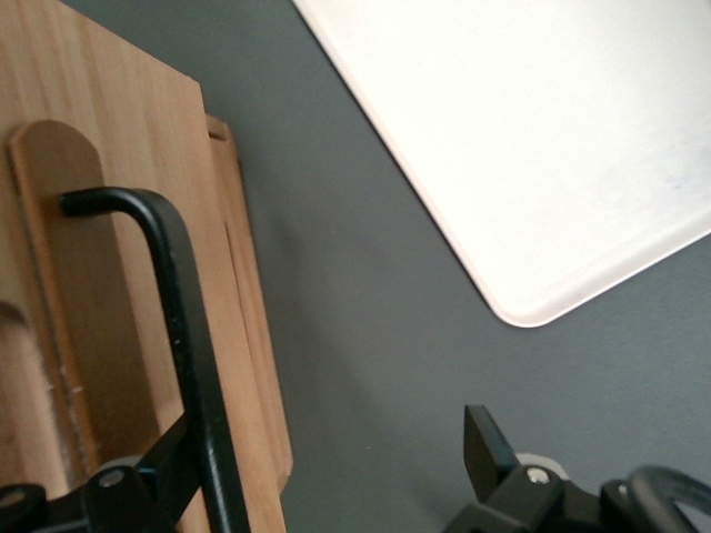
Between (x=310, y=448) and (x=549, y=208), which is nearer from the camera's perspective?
(x=549, y=208)

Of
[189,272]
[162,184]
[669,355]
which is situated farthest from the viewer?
[669,355]

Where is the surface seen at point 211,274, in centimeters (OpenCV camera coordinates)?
(-7.5, 0.4, 21.6)

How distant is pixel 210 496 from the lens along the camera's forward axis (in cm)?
12.0

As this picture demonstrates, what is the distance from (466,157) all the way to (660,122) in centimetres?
15.5

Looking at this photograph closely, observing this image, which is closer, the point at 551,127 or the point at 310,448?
the point at 551,127

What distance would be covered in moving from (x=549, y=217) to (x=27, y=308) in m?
0.36

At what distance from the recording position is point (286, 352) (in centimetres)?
42.3

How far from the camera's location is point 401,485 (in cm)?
42.8

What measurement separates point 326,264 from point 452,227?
0.396 ft

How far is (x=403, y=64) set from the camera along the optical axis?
14.25 inches

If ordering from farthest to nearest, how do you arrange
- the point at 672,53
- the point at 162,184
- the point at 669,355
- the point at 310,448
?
the point at 310,448 > the point at 669,355 > the point at 672,53 > the point at 162,184

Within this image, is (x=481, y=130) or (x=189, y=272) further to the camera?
(x=481, y=130)

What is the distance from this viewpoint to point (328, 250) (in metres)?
0.40

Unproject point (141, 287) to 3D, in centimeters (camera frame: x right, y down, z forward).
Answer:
(-8.3, 0.8, 16.1)

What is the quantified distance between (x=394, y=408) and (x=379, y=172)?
0.737ft

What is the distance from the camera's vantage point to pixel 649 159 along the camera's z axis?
0.35 metres

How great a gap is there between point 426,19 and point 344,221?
0.600ft

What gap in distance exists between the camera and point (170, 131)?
0.660 feet

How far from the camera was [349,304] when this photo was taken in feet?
1.33

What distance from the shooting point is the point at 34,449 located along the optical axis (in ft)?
0.38

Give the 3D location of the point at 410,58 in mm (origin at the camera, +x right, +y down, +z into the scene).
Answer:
(42, -177, 361)

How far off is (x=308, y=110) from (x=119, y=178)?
24.6 cm
